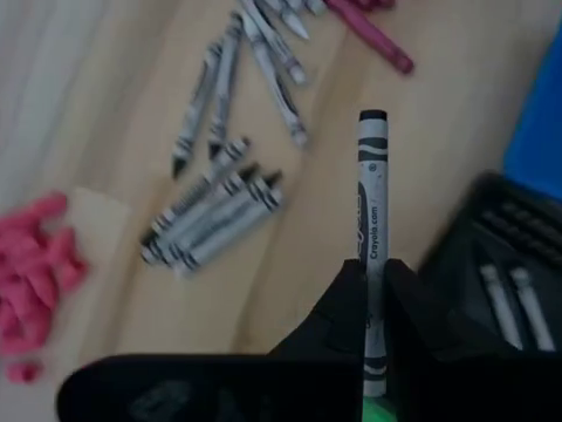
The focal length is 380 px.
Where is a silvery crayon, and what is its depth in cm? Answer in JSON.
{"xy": [208, 75], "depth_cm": 23.1}
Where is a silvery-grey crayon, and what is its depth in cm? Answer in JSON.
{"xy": [372, 121], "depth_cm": 10.1}
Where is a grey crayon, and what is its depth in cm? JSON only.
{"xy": [281, 50], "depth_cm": 22.7}
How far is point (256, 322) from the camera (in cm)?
22.7
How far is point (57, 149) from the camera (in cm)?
24.5
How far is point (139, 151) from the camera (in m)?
0.240
